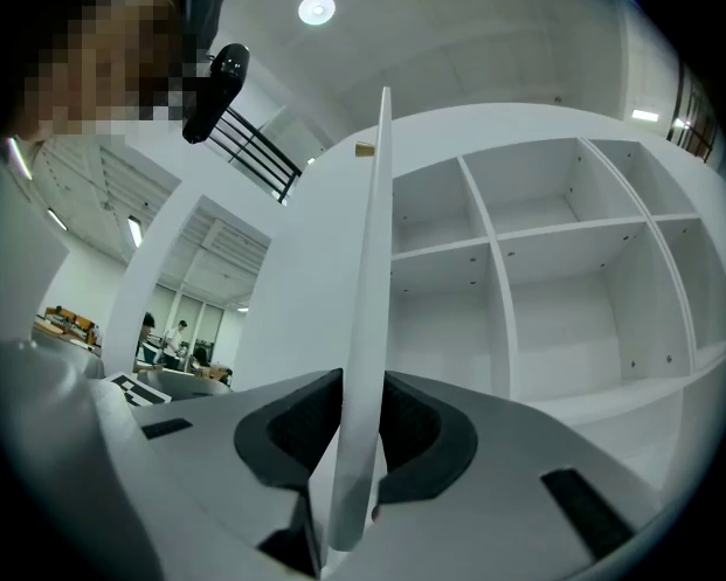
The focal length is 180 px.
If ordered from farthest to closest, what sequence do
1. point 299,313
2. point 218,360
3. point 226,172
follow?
point 218,360, point 226,172, point 299,313

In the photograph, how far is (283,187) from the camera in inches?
75.46

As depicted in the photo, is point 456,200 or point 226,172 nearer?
point 456,200

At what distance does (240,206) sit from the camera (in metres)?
1.288

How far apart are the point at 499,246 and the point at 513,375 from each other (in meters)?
0.238

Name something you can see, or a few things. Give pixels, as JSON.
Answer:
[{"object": "open shelves", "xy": [546, 258]}, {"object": "cabinet door", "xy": [373, 258]}]

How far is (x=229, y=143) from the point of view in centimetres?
137.9

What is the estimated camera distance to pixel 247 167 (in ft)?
5.112

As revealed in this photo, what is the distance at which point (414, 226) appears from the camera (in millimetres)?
668

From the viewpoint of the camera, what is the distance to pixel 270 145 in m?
1.693

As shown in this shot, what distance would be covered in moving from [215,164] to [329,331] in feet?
5.744

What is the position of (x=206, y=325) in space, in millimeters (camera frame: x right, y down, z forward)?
(-5038, 1166, 4524)

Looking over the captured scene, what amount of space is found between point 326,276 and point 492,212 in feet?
2.340

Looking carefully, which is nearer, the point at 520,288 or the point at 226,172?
the point at 520,288

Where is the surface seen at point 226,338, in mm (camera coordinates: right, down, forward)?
(-4326, 1549, 4676)

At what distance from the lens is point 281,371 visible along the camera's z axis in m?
0.761

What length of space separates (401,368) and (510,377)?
1.125ft

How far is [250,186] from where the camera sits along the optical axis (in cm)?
134.4
